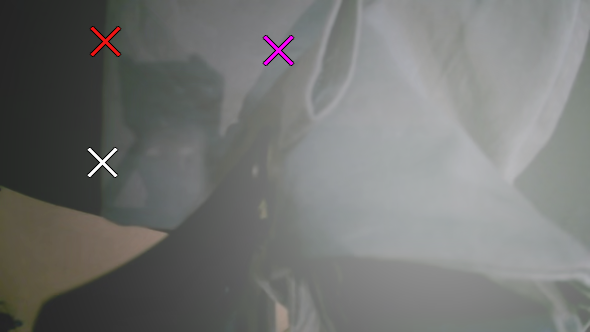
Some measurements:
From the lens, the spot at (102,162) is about 5.6 inches away.
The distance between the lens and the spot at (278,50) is 4.8 inches.
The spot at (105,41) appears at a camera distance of 4.7 inches.
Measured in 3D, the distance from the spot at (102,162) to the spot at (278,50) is 4.5 inches.
